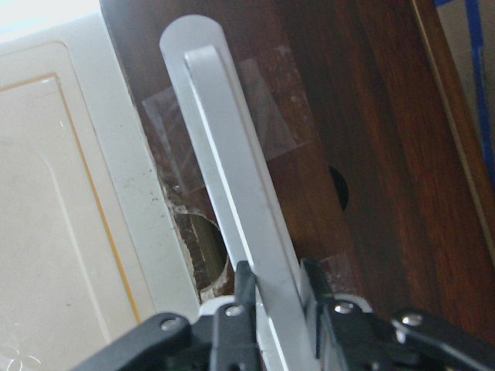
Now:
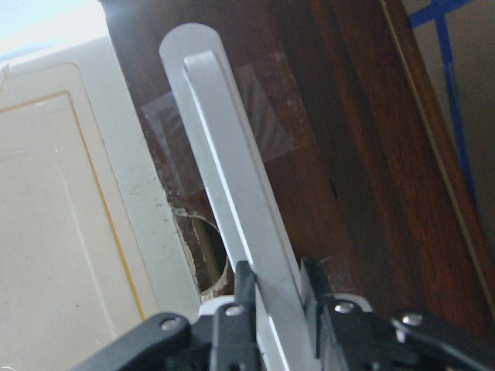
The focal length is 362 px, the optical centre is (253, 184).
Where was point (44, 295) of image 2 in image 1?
[33, 293]
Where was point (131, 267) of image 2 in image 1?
[125, 265]
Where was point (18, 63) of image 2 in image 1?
[1, 42]
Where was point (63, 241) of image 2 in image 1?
[53, 236]
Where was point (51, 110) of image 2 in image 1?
[37, 94]
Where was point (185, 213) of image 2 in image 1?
[185, 211]
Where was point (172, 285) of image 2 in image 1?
[168, 285]
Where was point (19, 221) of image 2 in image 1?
[5, 214]
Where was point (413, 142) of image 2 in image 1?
[433, 134]
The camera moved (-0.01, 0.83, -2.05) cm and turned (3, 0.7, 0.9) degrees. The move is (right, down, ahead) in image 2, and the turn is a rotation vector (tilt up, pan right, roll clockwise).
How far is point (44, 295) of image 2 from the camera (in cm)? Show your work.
In image 1: (33, 293)
Lens distortion: small
Without the rotation = (33, 293) rotated by (-3, -0.7, -0.9) degrees = (25, 319)
Parallax in y = 319 - 295 = 24 px
Pixels from centre = 319 - 184 = 135 px
Depth = (focal length * move down - pixels from centre * move ahead) / parallax = (362 * 0.83 - 135 * (-2.05)) / 24 = (300.46 - (-276.75)) / 24 = 577.21 / 24 = 24.1 cm
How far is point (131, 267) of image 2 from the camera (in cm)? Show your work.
In image 1: (125, 265)
Lens distortion: small
Without the rotation = (125, 265) rotated by (-3, -0.7, -0.9) degrees = (120, 288)
Parallax in y = 288 - 267 = 21 px
Pixels from centre = 288 - 184 = 104 px
Depth = (focal length * move down - pixels from centre * move ahead) / parallax = (362 * 0.83 - 104 * (-2.05)) / 21 = (300.46 - (-213.2)) / 21 = 513.66 / 21 = 24.5 cm
